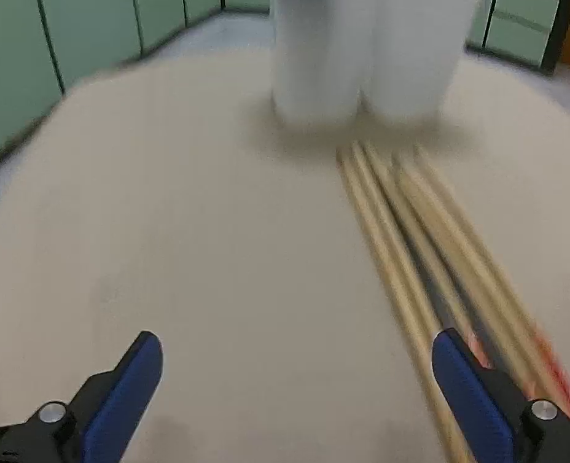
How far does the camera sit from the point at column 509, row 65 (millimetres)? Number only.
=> 1743
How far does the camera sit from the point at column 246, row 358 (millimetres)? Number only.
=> 155
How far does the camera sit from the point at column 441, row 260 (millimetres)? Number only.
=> 187
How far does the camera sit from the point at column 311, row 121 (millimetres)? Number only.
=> 271
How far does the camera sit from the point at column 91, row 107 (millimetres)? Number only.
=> 305
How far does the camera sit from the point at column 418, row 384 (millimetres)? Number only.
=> 145
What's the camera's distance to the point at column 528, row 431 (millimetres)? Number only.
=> 62
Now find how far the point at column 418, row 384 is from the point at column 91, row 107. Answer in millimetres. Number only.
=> 339
